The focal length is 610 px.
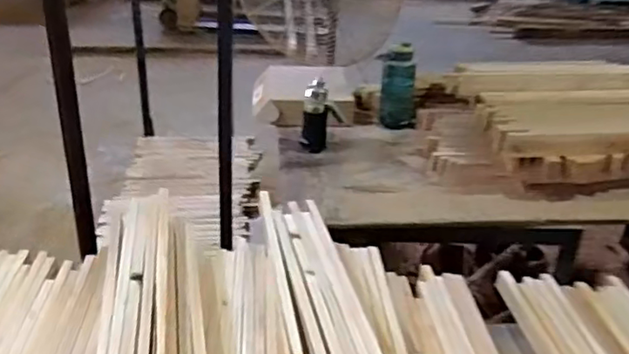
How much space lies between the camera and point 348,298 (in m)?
1.021

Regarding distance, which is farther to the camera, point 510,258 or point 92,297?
point 510,258

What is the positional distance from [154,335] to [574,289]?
78.2 cm

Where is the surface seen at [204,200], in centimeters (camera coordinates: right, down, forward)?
(-42.7, 9.3, 236.8)

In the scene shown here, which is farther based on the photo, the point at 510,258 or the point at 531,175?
the point at 510,258

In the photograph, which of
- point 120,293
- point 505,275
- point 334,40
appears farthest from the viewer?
point 334,40

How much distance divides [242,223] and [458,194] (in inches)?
31.02

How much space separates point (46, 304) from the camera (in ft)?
3.541

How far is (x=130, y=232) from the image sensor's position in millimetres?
1102

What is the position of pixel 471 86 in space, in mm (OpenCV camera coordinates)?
(434, -249, 1687)

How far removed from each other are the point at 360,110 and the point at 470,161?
1.999 ft

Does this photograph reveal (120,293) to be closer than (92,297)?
Yes

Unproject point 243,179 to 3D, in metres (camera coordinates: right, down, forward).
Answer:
(-0.298, 0.009, 2.568)

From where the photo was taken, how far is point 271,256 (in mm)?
1155

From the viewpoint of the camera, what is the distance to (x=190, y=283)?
103.4 centimetres

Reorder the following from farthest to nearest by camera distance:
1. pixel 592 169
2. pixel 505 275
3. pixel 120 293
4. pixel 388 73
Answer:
1. pixel 388 73
2. pixel 592 169
3. pixel 505 275
4. pixel 120 293

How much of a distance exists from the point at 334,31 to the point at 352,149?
0.774m

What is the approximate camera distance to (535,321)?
1123 millimetres

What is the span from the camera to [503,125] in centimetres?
153.9

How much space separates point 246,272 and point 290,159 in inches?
21.40

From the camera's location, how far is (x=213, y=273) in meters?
1.146

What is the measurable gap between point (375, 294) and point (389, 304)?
32 millimetres

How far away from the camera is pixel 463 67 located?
5.807ft
